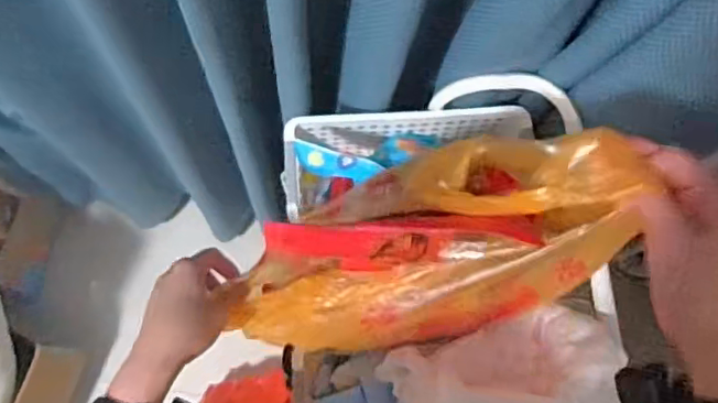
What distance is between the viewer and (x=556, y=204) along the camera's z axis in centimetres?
39.1

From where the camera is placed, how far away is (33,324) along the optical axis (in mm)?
1301

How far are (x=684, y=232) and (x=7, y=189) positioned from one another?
1167 millimetres

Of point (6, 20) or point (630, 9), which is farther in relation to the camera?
point (6, 20)

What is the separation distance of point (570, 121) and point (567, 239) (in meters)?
0.29

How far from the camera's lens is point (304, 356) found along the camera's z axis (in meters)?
0.64

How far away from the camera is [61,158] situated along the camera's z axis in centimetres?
124.5

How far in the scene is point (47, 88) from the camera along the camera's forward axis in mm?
1122

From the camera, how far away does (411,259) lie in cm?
46.1

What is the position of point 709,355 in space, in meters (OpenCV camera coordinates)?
(0.203, 0.089, 0.370)

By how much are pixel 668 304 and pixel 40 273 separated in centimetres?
123.6

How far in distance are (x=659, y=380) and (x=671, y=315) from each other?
0.145 feet

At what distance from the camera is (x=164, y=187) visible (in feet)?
4.48

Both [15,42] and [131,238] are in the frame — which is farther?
[131,238]

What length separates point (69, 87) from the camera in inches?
44.77

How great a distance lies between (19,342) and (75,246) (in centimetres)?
27.8

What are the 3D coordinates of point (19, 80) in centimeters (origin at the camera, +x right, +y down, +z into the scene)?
(-57.4, -20.4, 108.2)

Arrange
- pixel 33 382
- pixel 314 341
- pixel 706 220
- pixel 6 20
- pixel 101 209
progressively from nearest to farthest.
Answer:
pixel 706 220 → pixel 314 341 → pixel 6 20 → pixel 33 382 → pixel 101 209

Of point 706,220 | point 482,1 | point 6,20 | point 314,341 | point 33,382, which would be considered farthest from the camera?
point 33,382

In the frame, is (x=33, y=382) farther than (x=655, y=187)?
Yes

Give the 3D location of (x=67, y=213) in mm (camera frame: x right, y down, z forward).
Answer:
(-594, 24, 1304)

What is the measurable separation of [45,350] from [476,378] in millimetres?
888

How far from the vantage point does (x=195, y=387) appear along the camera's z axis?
127.6cm
